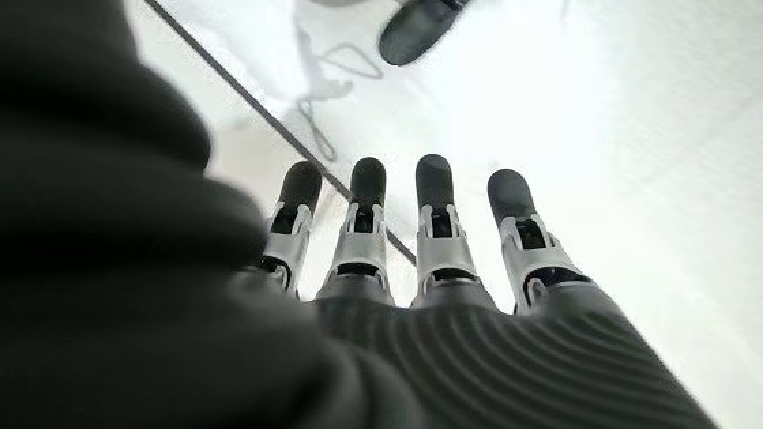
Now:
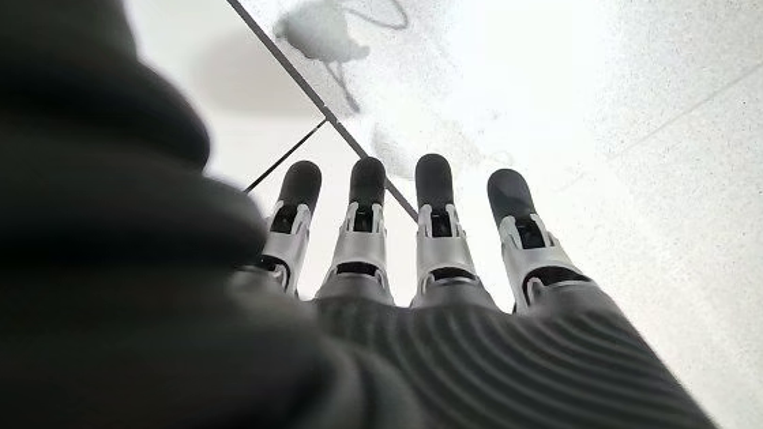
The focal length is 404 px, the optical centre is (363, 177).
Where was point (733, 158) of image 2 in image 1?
[744, 191]
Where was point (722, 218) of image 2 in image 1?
[743, 253]
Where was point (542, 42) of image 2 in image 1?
[536, 93]
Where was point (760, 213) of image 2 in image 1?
out of view
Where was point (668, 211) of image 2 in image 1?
[686, 250]
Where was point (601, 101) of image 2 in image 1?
[602, 145]
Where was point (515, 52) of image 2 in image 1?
[510, 104]
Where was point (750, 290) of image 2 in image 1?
out of view
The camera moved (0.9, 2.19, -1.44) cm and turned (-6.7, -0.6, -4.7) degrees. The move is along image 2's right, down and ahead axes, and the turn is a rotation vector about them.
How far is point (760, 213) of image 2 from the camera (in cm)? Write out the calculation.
Match in image 1: out of view, so can't triangulate
Depth by eye ≈ 51.4 cm
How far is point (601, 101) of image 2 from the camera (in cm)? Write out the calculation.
Match in image 1: (602, 145)
Lens distortion: small
With the camera's turn undone = (602, 145) rotated by (6.7, 0.6, 4.7) degrees = (615, 117)
Shift in y = 117 - 101 = 16 px
Pixels from centre = 117 - 177 = -60 px
Depth = (focal length · move down - pixels from centre · move ahead) / shift = (404 · 2.19 - (-60) · (-1.44)) / 16 = (884.76 - 86.4) / 16 = 798.36 / 16 = 49.9 cm
